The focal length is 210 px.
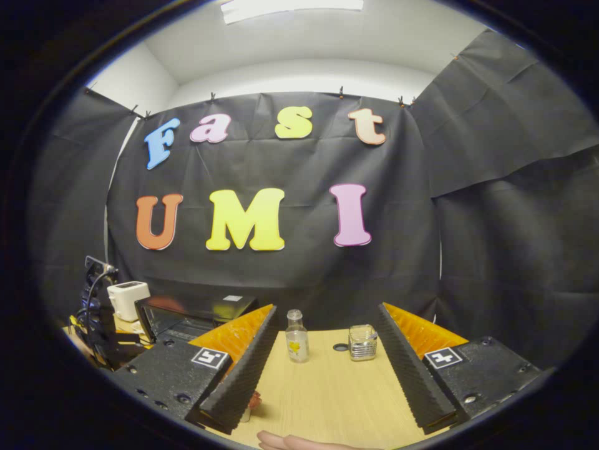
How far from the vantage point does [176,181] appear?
86.0 cm

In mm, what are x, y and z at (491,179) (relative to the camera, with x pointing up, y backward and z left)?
(192, -437, -663)

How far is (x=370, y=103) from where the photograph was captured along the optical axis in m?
0.954

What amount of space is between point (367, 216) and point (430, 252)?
358 millimetres

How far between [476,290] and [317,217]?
0.748 meters

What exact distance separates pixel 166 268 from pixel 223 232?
370 mm

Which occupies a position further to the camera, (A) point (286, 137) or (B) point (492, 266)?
(A) point (286, 137)

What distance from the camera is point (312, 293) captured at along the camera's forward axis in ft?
2.595

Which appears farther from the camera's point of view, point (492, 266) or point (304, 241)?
point (304, 241)

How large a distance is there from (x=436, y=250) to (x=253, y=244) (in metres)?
0.828

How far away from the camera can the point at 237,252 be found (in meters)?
0.823

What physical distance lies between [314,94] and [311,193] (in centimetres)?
76.0

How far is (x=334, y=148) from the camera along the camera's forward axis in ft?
2.949

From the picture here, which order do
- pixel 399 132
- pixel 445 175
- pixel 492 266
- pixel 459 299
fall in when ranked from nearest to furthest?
pixel 492 266 → pixel 459 299 → pixel 445 175 → pixel 399 132

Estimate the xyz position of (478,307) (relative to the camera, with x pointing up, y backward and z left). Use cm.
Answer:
(-35.4, -45.7, -65.5)

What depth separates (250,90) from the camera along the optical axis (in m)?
0.979

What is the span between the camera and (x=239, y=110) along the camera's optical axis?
93.2 centimetres

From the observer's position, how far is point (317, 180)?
0.877m

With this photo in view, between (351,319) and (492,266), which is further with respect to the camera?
(351,319)

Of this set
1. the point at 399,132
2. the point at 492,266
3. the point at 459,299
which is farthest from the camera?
the point at 399,132

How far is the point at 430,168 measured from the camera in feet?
2.633

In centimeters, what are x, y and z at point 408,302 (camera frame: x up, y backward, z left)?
(-40.1, -74.9, -48.5)

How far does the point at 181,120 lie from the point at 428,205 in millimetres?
1512
